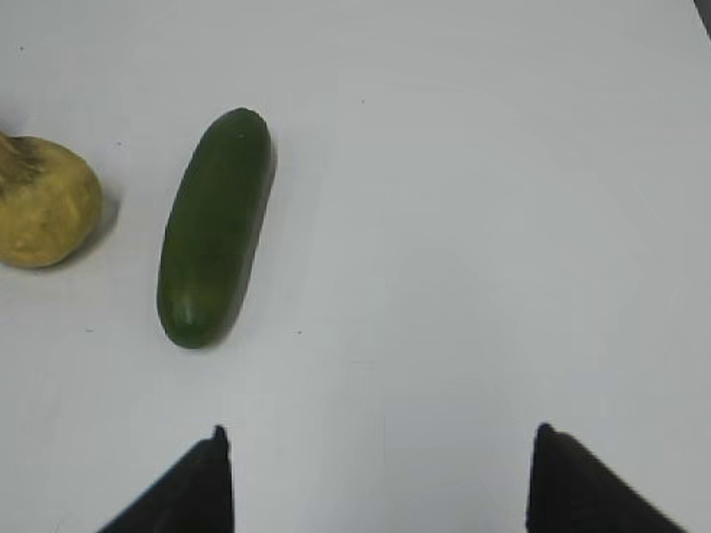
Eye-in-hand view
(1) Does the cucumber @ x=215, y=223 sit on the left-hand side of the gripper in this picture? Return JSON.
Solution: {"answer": true}
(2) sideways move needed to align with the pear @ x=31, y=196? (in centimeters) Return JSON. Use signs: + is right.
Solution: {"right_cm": -18.3}
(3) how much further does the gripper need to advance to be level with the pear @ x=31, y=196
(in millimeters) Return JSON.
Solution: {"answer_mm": 283}
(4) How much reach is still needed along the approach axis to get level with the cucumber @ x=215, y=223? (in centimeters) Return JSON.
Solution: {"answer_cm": 29.0}
